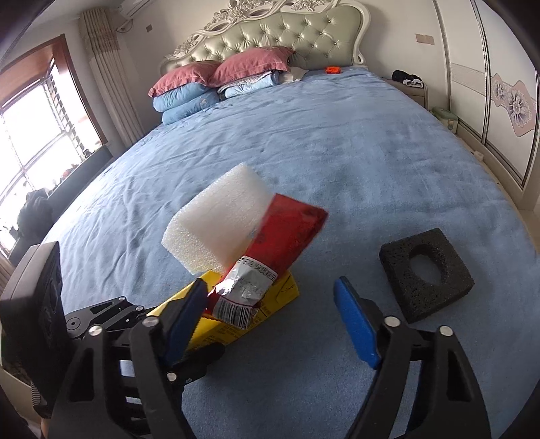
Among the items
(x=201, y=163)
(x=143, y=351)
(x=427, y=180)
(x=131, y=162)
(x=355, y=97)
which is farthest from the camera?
(x=131, y=162)

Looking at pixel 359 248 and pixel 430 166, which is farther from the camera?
pixel 430 166

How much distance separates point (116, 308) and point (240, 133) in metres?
0.500

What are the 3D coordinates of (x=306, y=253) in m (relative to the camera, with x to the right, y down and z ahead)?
(0.035, 0.024, 0.190)

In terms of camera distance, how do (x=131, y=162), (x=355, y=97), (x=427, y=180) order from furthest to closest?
1. (x=131, y=162)
2. (x=355, y=97)
3. (x=427, y=180)

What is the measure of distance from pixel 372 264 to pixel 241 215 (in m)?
0.116

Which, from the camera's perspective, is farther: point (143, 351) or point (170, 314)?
point (170, 314)

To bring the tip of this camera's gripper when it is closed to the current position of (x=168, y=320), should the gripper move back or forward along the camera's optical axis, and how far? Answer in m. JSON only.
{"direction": "back", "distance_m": 0.056}

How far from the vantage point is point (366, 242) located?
0.584 feet

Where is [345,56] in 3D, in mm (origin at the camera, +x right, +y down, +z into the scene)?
(611, -1366, 1160)

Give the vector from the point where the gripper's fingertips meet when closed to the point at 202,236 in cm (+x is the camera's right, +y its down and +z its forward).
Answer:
(-4.6, -3.0, 0.8)

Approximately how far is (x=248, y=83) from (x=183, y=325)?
1552mm

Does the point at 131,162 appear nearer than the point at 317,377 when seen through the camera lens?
No

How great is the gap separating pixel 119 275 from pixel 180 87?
160.6 cm

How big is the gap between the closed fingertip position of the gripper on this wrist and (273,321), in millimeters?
43

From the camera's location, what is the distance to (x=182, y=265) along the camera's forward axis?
0.737ft

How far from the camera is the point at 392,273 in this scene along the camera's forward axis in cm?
13.3

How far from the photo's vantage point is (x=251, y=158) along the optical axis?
0.378 metres

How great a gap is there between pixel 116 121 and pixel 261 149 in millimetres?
2063

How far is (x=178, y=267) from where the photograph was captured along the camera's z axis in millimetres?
225

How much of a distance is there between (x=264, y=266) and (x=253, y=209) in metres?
0.047

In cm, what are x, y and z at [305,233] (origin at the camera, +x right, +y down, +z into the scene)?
(2.1, 0.4, 11.9)

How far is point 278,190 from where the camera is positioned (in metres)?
0.274

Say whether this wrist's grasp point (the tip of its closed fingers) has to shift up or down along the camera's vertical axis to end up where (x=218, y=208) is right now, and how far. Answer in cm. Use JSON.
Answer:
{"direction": "up", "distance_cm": 4.9}

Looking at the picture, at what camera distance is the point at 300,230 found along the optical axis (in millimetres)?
119

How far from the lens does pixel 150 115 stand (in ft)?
6.044

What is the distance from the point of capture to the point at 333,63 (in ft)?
4.043
